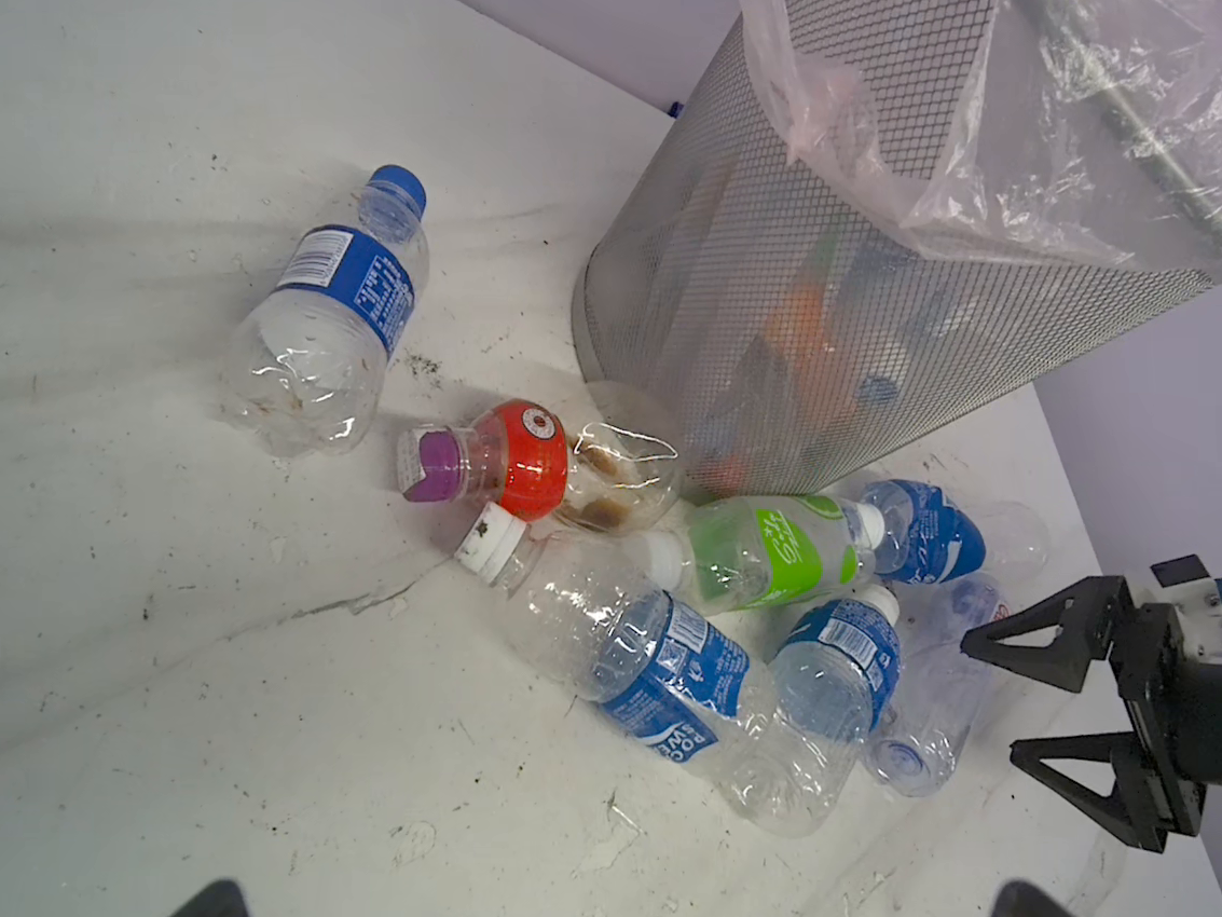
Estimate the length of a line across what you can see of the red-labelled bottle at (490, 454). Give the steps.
Real span ~ 7.6 cm
Opposite edges: (401, 439), (568, 468)
Apparent span = sqrt((568 - 401)**2 + (468 - 439)**2) = 169 px
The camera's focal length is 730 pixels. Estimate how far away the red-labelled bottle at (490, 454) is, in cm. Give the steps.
Depth = focal length * real span / apparent span = 730 * 7.6 / 169 = 32.8 cm
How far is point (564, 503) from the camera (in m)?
0.395
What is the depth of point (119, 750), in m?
0.257
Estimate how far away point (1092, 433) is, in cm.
83.0
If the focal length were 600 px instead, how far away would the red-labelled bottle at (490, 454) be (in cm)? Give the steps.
Depth = focal length * real span / apparent span = 600 * 7.6 / 169 = 27.0 cm
